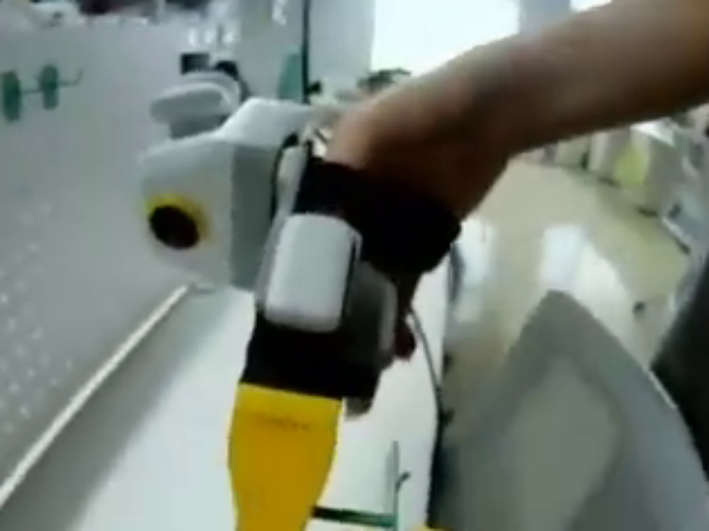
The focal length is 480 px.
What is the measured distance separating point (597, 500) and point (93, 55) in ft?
1.86

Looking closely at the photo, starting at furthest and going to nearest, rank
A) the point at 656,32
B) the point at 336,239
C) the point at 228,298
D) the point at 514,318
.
the point at 514,318
the point at 228,298
the point at 656,32
the point at 336,239

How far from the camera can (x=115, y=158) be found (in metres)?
0.48

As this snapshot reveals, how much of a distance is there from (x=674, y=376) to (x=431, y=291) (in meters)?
0.46

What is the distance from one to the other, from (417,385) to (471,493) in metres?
0.16

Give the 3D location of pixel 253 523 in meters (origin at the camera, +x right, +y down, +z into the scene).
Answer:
(-0.025, 0.061, 0.102)

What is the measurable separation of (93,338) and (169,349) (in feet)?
0.33

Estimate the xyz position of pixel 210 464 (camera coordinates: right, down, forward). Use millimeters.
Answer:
(-127, 169, 376)

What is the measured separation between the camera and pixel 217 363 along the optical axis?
0.51m

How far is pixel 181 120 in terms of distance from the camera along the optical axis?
0.18m

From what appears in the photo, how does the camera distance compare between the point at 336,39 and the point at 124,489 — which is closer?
the point at 124,489

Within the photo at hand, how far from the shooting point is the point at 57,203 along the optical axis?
390mm

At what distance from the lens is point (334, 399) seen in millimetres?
115

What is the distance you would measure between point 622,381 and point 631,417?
0.03 meters

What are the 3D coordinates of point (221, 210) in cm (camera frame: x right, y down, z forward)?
(-5.0, -2.1, 17.6)

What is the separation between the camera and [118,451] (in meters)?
0.38

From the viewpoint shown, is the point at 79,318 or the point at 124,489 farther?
the point at 79,318

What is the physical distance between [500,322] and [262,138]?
6.531 ft

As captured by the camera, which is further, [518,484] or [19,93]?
[19,93]

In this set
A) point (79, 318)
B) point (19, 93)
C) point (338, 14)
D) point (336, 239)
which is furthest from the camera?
point (338, 14)

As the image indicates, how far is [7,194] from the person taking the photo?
324 millimetres

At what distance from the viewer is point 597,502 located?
222 mm

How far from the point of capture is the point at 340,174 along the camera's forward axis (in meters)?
0.16
